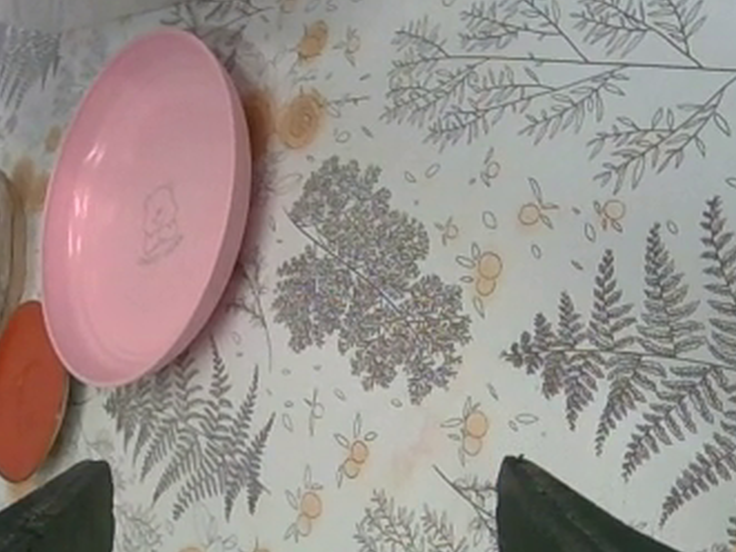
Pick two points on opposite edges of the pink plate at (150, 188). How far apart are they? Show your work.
True span ≈ 19.3 cm
Edge pixels: (99, 384), (193, 38)
Span in pixels = sqrt((193 - 99)^2 + (384 - 38)^2) = 359 px
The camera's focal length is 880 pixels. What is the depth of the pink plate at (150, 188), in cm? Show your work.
Distance = focal length * true span / span in pixels = 880 * 19.3 / 359 = 47.3 cm
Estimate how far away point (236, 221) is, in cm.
41.8
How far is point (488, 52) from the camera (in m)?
0.34
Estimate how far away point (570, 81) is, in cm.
31.4
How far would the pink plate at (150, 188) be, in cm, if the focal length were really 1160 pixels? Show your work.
Distance = focal length * true span / span in pixels = 1160 * 19.3 / 359 = 62.4 cm
